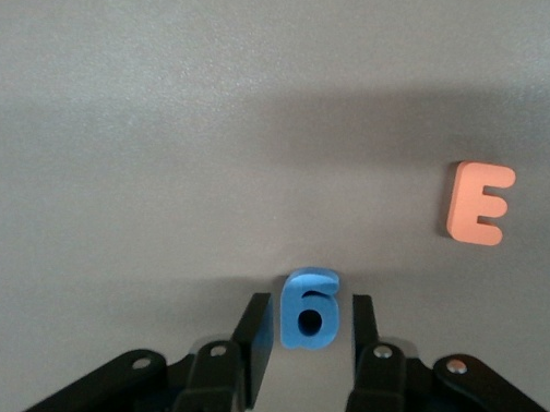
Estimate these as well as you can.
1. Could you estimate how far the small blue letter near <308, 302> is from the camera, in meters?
0.169 m
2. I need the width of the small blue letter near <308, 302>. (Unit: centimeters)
2.3 cm
